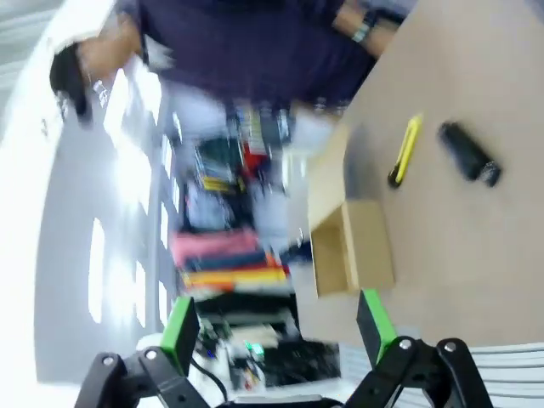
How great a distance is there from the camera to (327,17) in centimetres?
65.6

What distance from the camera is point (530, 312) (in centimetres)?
26.6

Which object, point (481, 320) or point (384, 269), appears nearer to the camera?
point (481, 320)

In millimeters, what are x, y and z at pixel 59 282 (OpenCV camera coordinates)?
(-1956, 655, 2285)

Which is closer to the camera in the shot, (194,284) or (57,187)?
(194,284)

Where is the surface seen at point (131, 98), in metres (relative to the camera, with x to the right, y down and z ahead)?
(-2.306, -1.832, 4.416)

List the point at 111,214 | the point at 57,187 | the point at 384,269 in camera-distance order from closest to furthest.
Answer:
the point at 384,269 → the point at 57,187 → the point at 111,214

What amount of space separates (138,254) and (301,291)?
472.9cm

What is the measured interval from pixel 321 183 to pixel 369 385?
0.72 meters

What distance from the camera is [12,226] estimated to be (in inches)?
65.05

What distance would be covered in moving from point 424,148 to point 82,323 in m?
3.45

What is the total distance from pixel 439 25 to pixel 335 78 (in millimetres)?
396

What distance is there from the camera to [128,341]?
4211mm

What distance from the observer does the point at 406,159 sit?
20.98 inches

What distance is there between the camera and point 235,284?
84.53 inches

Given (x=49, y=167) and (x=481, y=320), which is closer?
(x=481, y=320)

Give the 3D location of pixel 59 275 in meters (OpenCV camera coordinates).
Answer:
(-1.961, 0.597, 2.315)

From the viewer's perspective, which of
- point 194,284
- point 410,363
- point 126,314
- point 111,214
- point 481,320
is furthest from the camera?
point 126,314

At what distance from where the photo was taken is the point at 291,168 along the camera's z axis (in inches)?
127.57

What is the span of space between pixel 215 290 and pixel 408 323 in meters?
1.80

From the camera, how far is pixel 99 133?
3369mm

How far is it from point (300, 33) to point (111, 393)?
78.4 cm

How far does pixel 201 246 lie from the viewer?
2.38 m
